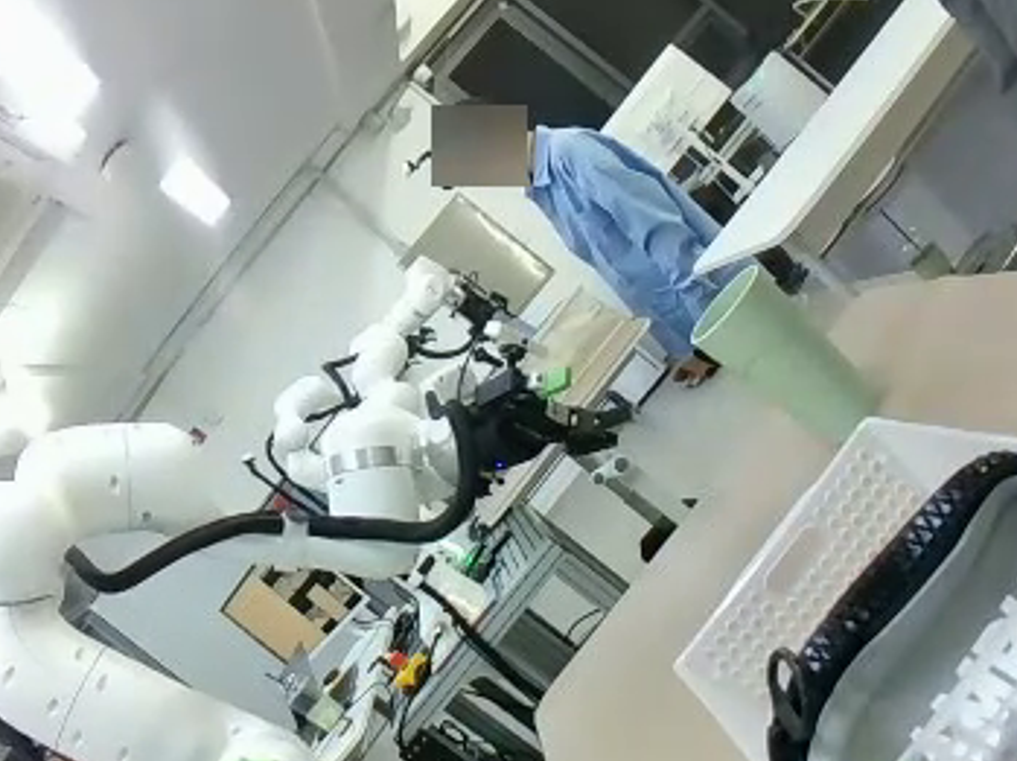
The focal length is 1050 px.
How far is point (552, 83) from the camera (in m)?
5.47
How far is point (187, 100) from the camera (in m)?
3.58
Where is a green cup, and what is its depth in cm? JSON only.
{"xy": [762, 336], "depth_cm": 85.2}
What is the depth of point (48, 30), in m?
2.46
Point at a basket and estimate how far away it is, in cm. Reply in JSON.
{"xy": [977, 712], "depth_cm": 41.3}
